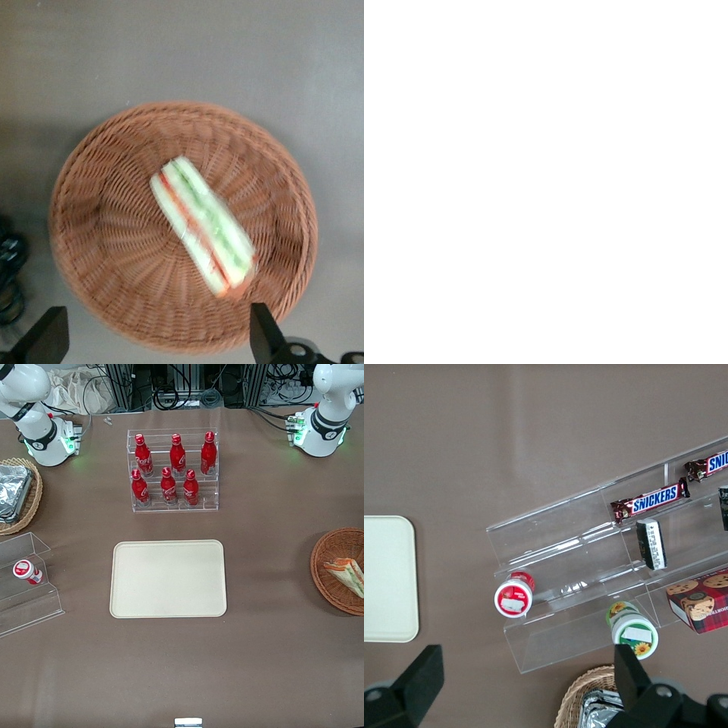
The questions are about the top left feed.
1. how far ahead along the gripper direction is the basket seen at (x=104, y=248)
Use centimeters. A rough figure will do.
23 cm
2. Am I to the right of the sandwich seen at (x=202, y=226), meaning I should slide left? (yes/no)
no
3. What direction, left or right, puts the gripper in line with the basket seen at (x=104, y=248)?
left
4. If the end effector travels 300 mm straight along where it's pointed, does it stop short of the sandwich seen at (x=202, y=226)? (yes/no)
no
